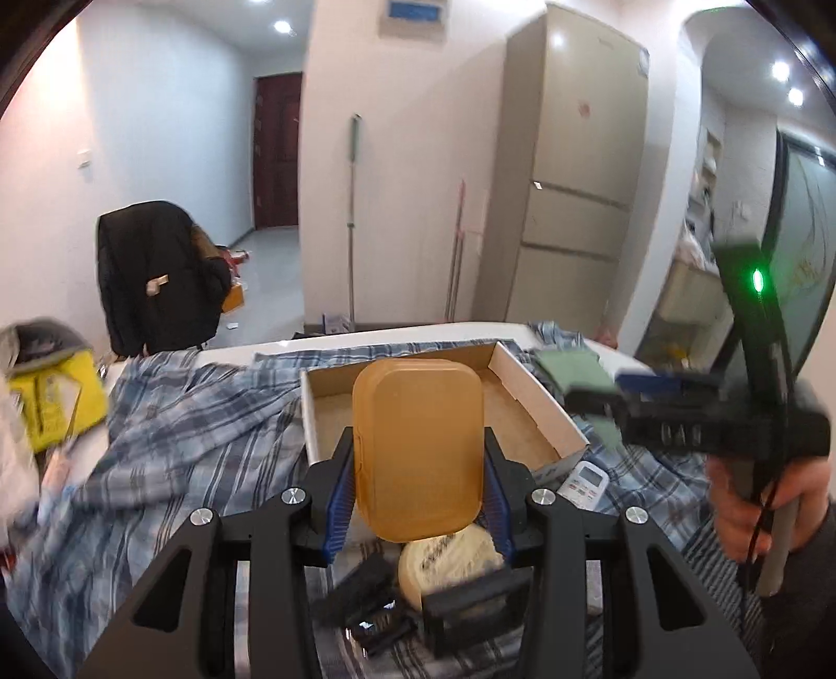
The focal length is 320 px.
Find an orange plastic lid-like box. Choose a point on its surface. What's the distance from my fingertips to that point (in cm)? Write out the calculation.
Where the fingertips would meet: pixel (417, 436), depth ≈ 13.1 cm
Orange plastic lid-like box: pixel (419, 411), depth ≈ 10.1 cm
Forward = object depth - fingertip depth = 10.1 - 13.1 = -3.0 cm
Right of the fingertips ≈ 0.1 cm
Down from the fingertips ≈ -1.6 cm
Distance = sqrt(forward^2 + right^2 + down^2) = sqrt((-3.0)^2 + 0.1^2 + (-1.6)^2) = 3.4 cm
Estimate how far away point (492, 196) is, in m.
1.418
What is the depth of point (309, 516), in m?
0.070
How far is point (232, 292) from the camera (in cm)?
191.3
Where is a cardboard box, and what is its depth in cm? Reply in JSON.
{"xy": [535, 432], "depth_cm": 32.8}
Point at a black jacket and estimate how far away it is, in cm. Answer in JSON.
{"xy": [166, 317], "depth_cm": 101.2}
